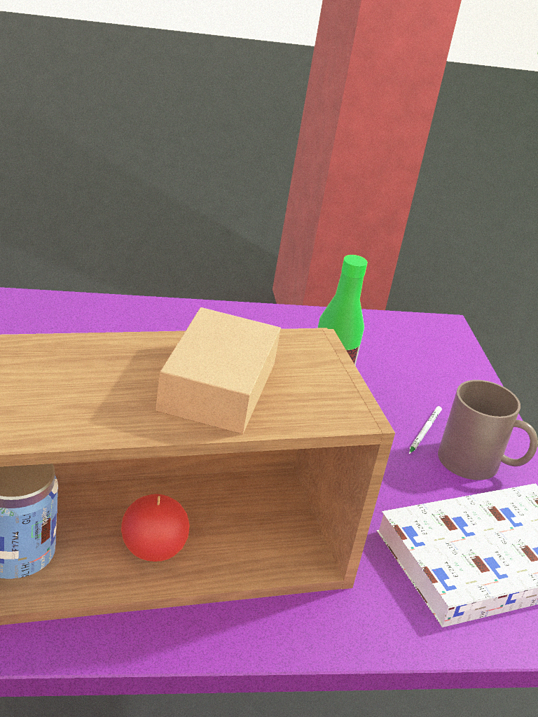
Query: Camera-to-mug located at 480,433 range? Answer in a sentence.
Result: I'd estimate 125 cm.
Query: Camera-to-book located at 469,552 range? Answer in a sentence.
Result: I'd estimate 113 cm.
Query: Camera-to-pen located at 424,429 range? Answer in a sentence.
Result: I'd estimate 136 cm.
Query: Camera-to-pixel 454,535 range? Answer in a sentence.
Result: I'd estimate 115 cm.
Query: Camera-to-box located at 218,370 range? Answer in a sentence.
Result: I'd estimate 94 cm.
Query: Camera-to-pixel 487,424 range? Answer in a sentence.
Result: I'd estimate 124 cm.
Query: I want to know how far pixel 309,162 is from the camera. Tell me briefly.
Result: Approximately 267 cm.
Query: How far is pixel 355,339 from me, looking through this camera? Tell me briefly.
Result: 129 cm from the camera.
